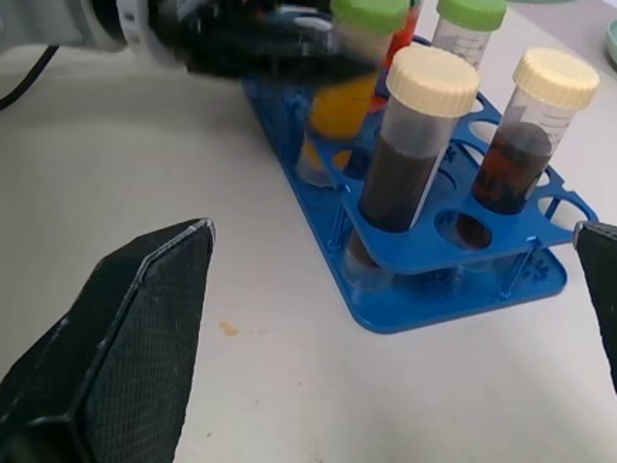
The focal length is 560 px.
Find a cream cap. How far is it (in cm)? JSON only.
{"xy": [431, 80], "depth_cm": 20.6}
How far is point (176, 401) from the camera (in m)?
0.08
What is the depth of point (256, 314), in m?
0.25
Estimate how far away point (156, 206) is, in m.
0.29
